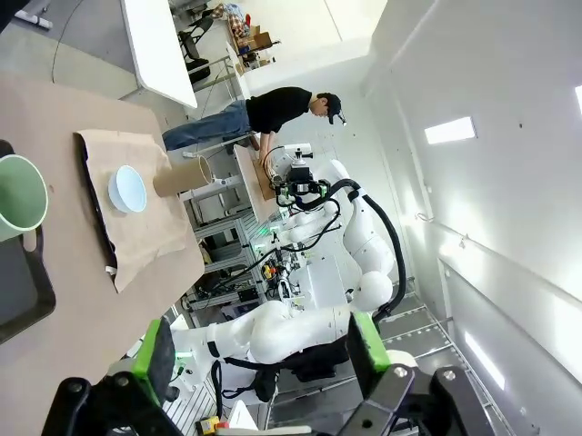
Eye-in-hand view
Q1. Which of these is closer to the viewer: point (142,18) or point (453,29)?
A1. Point (142,18).

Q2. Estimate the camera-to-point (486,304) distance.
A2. Approx. 9.1 ft.

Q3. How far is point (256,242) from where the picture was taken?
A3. Approx. 8.4 ft.

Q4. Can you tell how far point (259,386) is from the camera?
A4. Approx. 7.5 ft.

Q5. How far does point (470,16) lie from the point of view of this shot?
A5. Approx. 5.3 ft.

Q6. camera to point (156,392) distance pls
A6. Approx. 0.3 ft.

